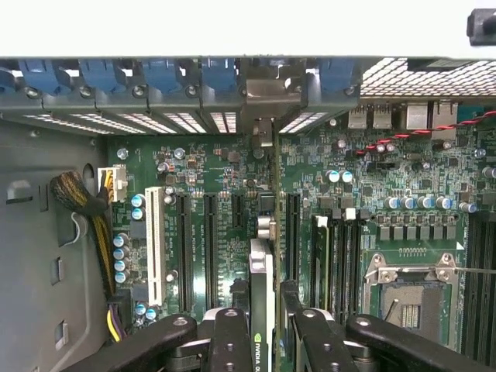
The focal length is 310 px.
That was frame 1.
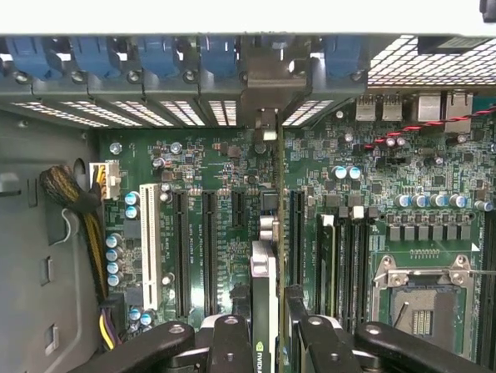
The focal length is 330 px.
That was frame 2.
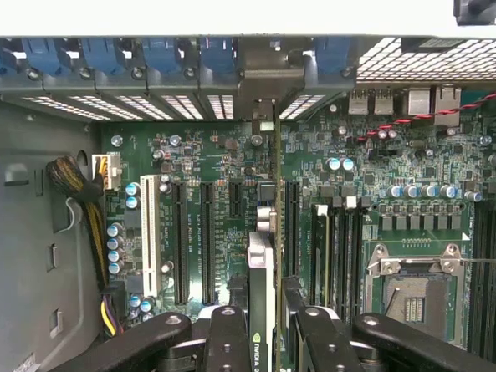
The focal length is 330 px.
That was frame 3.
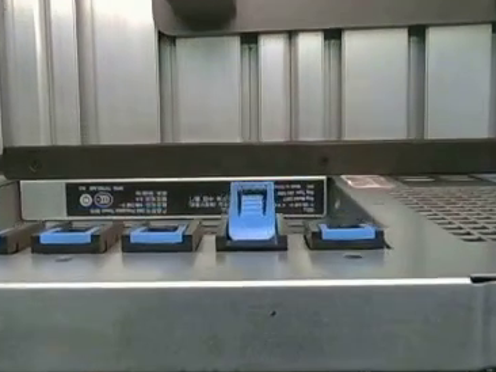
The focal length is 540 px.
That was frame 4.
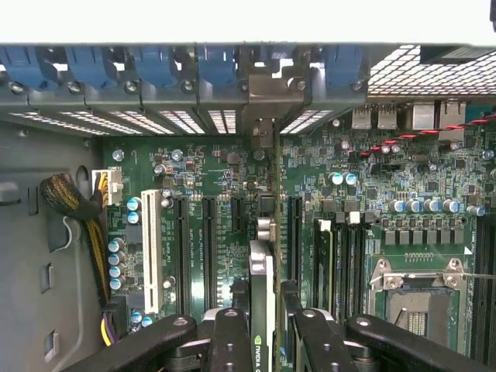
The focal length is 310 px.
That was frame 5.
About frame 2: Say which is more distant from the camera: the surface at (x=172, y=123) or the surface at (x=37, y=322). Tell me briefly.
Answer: The surface at (x=172, y=123) is farther.
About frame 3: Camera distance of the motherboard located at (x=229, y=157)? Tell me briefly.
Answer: About 0.240m.
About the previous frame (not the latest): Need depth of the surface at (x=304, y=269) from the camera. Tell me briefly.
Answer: Maybe 0.101m.
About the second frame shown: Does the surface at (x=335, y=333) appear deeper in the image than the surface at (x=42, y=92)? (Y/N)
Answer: N.
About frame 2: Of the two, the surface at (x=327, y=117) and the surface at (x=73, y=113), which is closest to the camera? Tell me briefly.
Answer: The surface at (x=73, y=113) is in front.
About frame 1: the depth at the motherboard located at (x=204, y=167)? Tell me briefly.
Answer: 0.229m or so.
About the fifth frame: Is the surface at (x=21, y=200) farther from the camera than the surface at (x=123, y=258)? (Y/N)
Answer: N.
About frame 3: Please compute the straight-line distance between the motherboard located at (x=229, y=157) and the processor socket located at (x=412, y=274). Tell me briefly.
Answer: Close to 0.164m.
